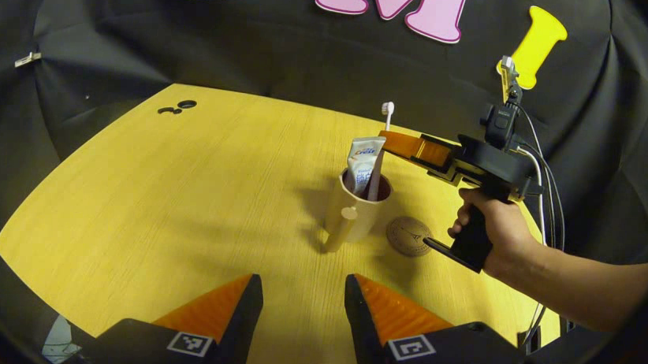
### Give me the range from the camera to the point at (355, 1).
about 0.419 m

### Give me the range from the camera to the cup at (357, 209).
about 0.332 m

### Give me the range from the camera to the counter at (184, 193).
about 0.384 m

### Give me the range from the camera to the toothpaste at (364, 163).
about 0.329 m

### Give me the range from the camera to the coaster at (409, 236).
about 0.421 m

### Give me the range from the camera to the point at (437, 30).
about 0.453 m

